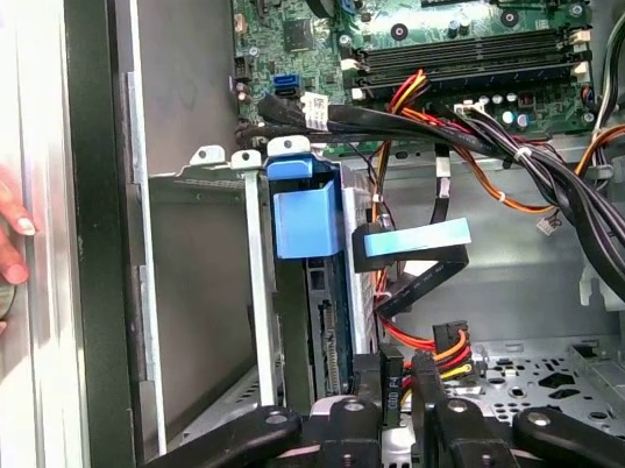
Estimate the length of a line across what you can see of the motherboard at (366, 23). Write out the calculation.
Physical size ≈ 24.2 cm
Opposite edges: (234, 23), (588, 23)
Apparent size = 588 − 234 = 354 px
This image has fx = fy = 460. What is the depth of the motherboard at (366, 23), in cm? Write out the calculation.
Distance from the camera = focal length × physical size / apparent size = 460 × 24.2 / 354 = 31.4 cm
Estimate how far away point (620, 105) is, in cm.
30.7
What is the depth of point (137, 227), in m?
0.18
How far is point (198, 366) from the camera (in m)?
0.24
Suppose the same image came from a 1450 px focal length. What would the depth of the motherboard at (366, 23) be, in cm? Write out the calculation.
Distance from the camera = focal length × physical size / apparent size = 1450 × 24.2 / 354 = 99.1 cm
